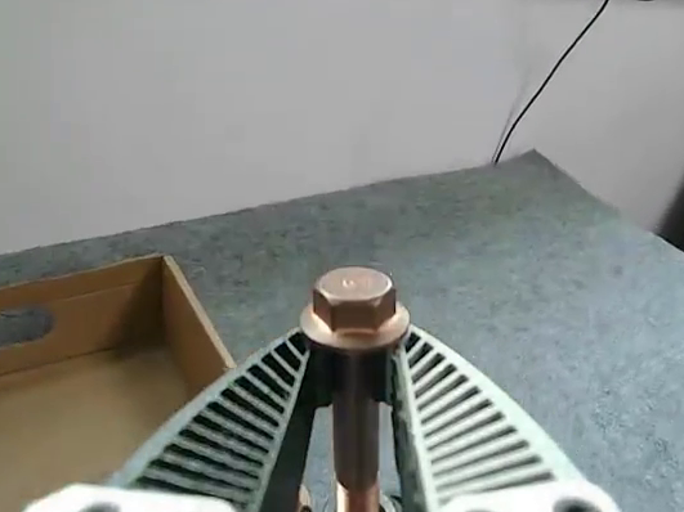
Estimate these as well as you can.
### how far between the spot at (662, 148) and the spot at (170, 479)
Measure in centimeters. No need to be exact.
109 cm

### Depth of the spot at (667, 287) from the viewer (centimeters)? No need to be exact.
60 cm

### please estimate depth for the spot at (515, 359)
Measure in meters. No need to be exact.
0.46 m

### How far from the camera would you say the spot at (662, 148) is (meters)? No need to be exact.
0.99 m

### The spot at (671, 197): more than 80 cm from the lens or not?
yep

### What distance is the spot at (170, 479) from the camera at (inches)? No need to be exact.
3 in

